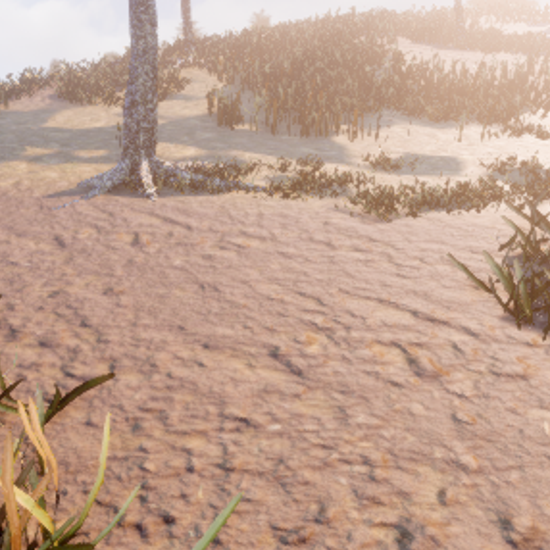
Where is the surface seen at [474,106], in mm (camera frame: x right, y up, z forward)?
(6188, 5432, 20148)

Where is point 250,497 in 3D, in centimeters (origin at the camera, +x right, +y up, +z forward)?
(-19, -144, 421)

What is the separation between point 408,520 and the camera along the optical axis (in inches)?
164

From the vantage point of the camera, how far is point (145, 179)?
1231cm

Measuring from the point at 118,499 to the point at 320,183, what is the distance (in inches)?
394

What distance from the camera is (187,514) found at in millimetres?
4000

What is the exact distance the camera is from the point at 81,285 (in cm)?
770

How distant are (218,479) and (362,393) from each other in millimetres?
1727

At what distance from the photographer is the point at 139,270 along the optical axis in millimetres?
8310

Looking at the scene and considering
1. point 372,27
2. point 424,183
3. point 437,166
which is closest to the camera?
point 424,183

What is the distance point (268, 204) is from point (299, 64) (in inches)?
632

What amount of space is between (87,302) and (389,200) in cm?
646

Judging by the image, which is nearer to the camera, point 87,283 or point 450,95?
point 87,283

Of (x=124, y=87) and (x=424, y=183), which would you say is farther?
(x=124, y=87)

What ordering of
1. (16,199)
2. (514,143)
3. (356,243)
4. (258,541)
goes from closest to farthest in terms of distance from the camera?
(258,541), (356,243), (16,199), (514,143)

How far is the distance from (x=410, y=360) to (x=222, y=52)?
2481 centimetres

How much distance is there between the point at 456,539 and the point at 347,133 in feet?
50.9

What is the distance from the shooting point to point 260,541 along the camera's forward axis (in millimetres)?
3858

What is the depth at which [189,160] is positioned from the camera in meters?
15.2

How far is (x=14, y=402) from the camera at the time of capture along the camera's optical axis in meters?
4.84

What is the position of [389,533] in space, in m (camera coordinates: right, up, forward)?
(0.66, -1.55, 4.04)

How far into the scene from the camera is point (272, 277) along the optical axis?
324 inches

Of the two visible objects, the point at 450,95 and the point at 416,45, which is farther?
the point at 416,45
